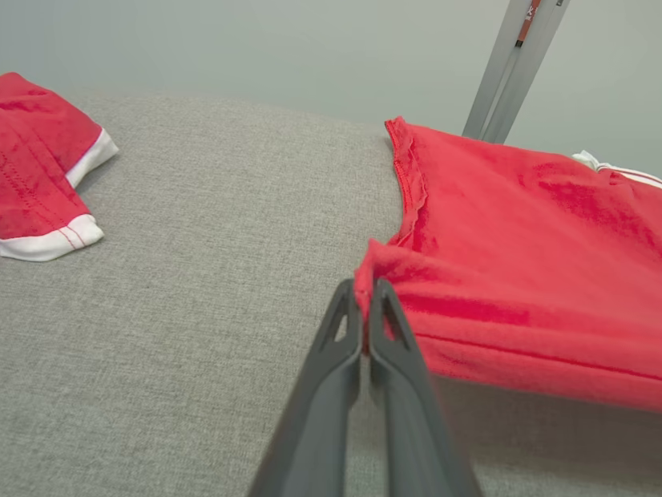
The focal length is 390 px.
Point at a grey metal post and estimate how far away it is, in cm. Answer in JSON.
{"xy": [512, 67], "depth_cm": 60.7}
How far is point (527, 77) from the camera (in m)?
0.61
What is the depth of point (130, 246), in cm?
22.0
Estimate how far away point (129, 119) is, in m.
0.32
